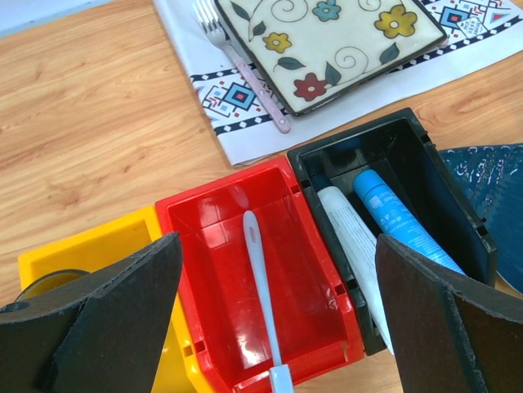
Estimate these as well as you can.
how much left or right till im lined up with the blue tube at column 393, row 217
Measure in millimeters.
right 103 mm
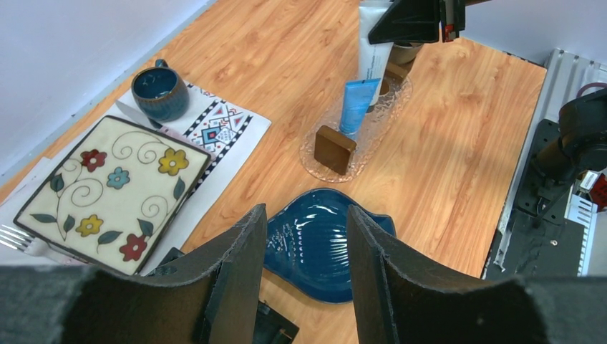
how much left or right till im lined up with the white tube
Measure in millimeters.
right 81 mm
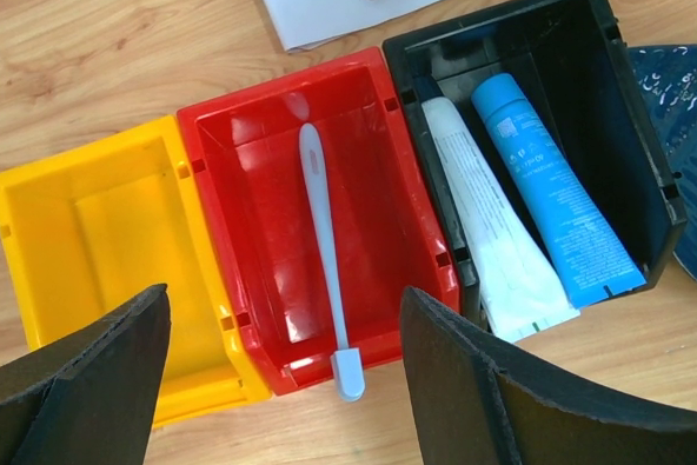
how much left or right till im lined up with the yellow bin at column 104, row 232
Measure in millimeters.
left 132 mm
